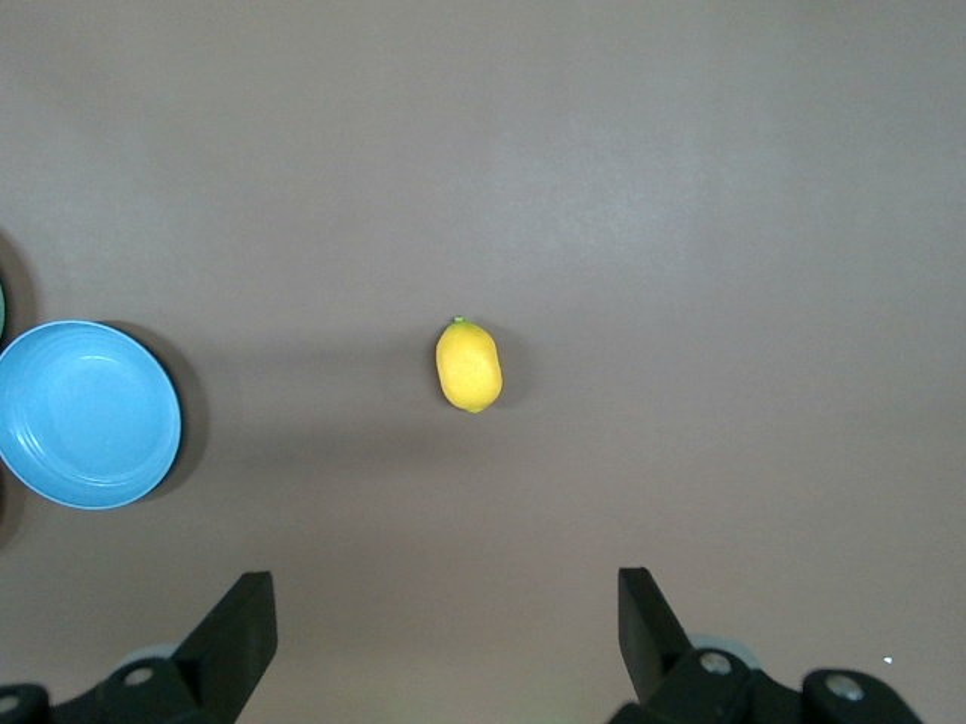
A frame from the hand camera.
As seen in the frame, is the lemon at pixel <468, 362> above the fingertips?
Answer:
Yes
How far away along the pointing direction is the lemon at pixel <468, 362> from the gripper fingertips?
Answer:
About 38.1 centimeters
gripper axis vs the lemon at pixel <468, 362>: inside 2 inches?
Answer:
Yes
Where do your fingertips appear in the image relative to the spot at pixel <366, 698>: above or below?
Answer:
Above
